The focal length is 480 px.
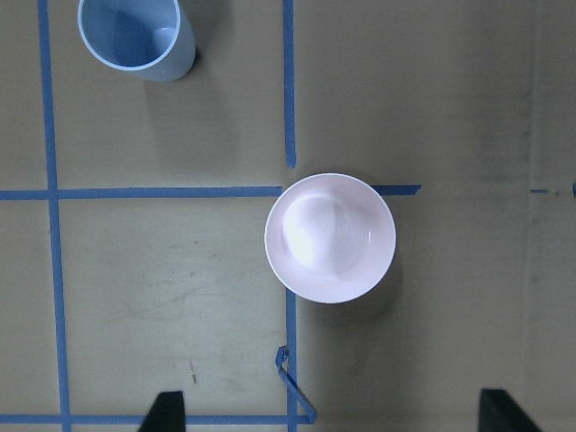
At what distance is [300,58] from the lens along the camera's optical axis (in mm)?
465

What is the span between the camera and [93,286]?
1.626 feet

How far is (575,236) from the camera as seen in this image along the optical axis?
469mm

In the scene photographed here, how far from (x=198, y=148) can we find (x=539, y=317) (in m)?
0.383

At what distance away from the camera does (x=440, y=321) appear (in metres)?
0.483

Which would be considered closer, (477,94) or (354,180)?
(354,180)

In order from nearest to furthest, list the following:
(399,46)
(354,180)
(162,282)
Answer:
(354,180) → (399,46) → (162,282)

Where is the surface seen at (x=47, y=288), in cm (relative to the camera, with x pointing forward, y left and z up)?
(49.8, 24.8, -7.5)

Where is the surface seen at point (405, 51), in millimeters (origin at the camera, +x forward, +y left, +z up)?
(460, -113, 159)

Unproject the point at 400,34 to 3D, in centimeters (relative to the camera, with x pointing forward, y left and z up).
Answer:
(45.8, -10.8, 17.4)

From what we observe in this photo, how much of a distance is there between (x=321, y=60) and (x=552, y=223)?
27.9cm

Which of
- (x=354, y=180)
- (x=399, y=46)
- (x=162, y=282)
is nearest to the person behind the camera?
(x=354, y=180)

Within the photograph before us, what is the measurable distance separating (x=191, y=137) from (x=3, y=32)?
0.209 metres

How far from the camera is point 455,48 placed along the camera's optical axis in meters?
0.458

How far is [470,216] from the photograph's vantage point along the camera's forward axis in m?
0.472

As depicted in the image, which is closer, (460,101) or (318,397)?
(460,101)

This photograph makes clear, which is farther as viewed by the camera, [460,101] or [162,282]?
[162,282]

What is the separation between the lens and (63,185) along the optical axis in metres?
0.487

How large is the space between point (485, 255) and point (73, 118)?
432 mm

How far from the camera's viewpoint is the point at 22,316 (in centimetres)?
50.2

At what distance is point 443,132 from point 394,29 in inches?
4.31

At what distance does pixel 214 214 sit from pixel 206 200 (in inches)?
0.66

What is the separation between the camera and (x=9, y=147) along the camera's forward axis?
0.485 metres
